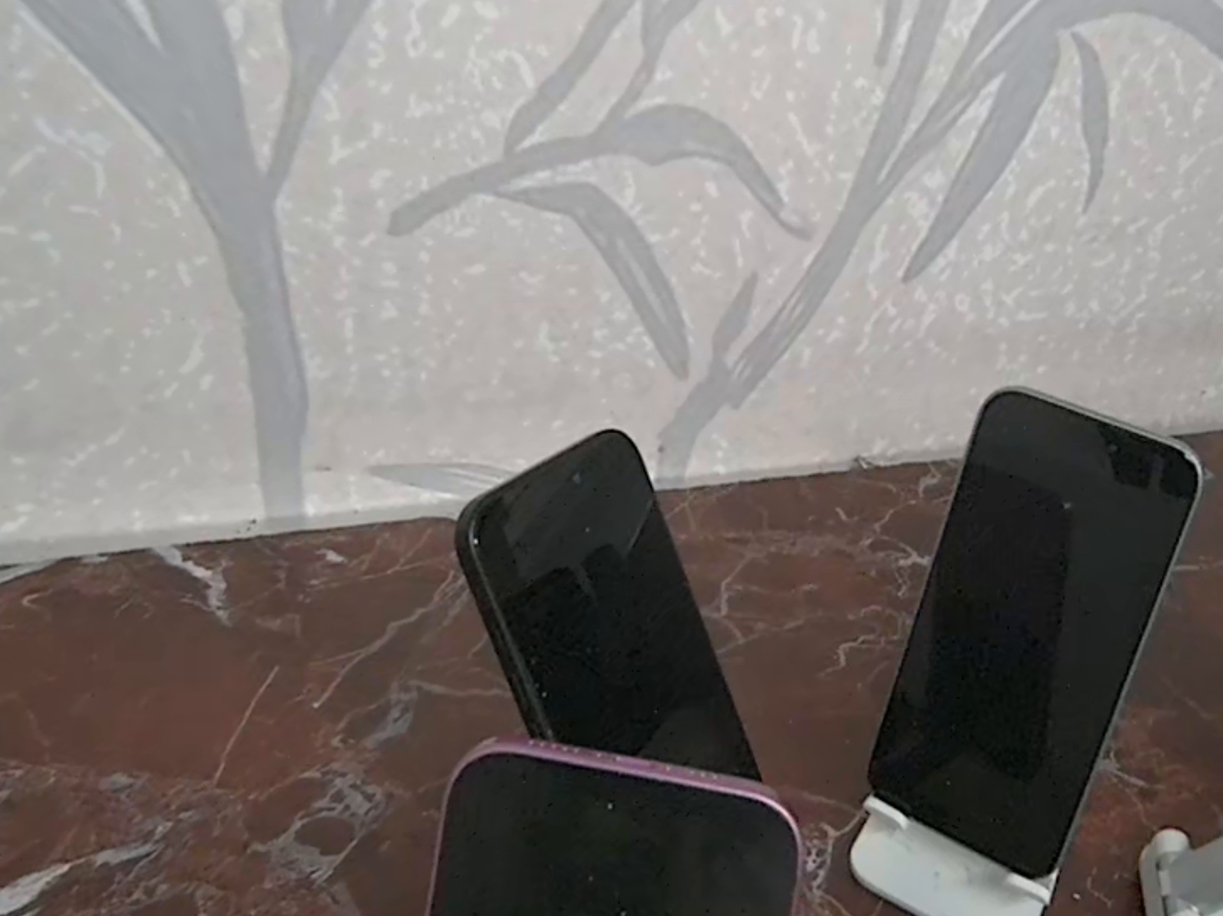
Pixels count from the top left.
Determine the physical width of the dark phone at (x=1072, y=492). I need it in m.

0.069

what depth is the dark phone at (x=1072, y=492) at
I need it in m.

0.361

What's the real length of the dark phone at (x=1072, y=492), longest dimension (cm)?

14.3

